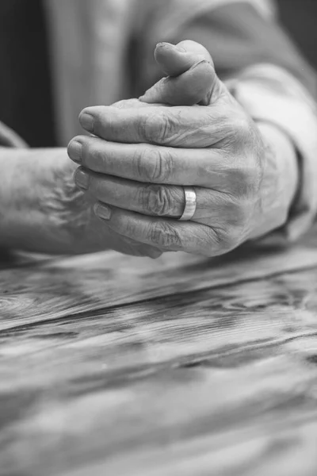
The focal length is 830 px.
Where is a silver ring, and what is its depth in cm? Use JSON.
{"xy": [189, 204], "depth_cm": 48.3}
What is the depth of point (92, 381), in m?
0.396
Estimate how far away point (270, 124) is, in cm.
63.2
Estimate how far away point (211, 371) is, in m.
0.407
